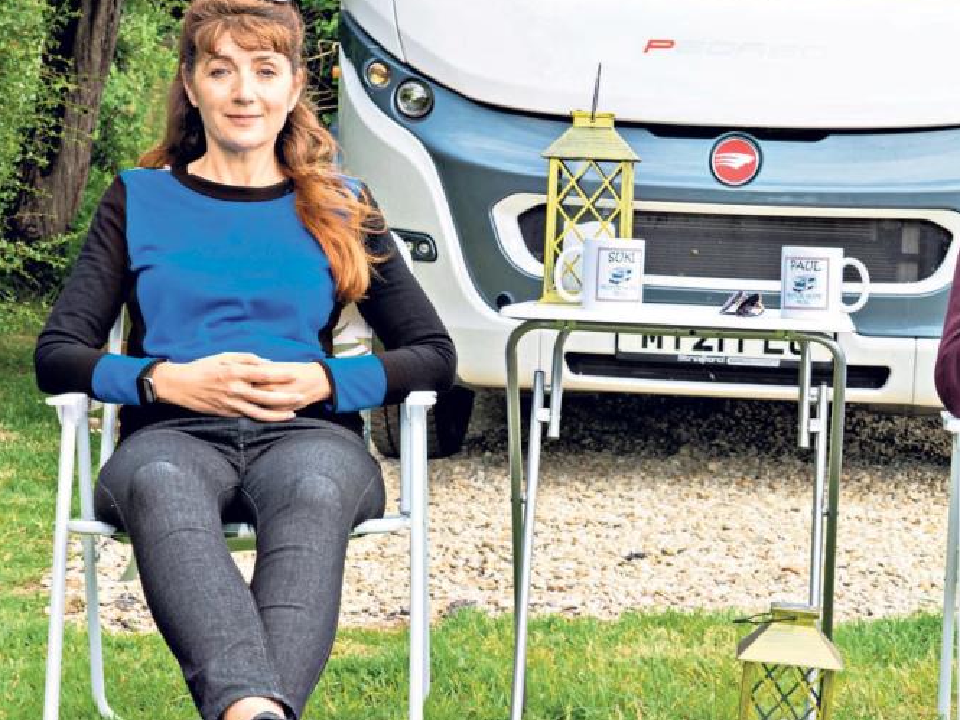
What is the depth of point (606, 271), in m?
3.52
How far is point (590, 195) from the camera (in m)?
3.88
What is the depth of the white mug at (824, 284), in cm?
357.0
